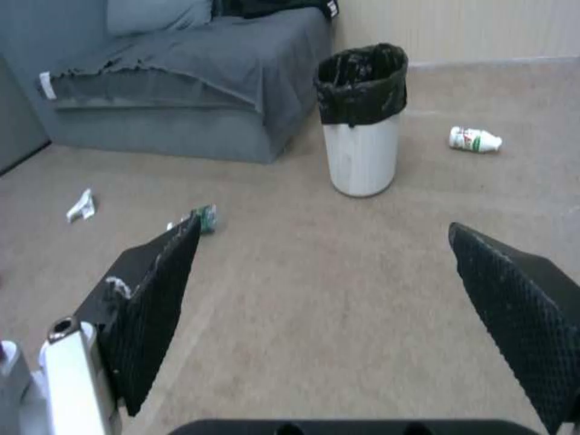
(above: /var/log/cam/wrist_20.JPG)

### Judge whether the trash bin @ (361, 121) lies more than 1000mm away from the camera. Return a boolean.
false

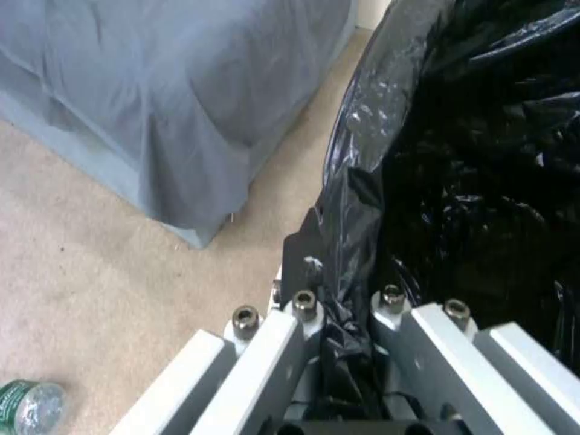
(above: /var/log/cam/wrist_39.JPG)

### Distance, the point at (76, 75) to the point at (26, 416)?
It comes to 383mm.

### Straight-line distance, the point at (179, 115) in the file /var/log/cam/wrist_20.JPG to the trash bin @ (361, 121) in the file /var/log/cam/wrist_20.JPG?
738mm or so.

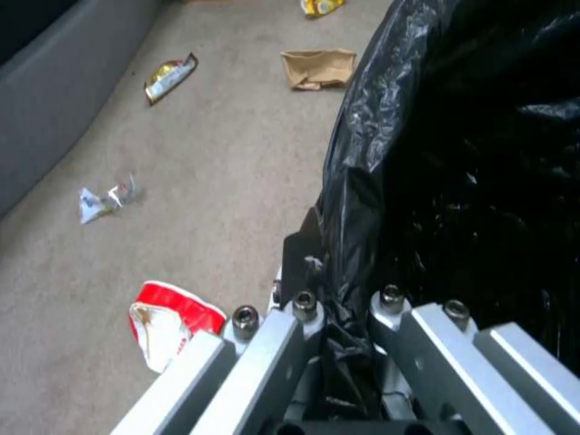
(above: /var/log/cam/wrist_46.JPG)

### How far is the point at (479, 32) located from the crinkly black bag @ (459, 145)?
roughly 60mm

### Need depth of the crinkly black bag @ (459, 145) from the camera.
Depth: 192mm.

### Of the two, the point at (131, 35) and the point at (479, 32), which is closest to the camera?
the point at (479, 32)

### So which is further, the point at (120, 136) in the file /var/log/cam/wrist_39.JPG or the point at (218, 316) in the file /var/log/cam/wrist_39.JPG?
It's the point at (218, 316) in the file /var/log/cam/wrist_39.JPG.

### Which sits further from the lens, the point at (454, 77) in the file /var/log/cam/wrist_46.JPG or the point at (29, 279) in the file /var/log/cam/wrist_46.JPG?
The farther one is the point at (29, 279) in the file /var/log/cam/wrist_46.JPG.

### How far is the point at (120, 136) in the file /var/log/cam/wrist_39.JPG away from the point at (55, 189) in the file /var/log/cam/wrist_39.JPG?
roughly 469mm

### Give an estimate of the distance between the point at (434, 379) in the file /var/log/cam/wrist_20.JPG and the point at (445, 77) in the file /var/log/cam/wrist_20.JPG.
1132mm

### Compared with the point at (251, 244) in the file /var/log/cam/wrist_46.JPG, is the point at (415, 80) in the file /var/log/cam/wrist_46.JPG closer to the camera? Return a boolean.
true

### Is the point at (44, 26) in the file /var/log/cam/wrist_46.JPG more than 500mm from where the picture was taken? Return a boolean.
true

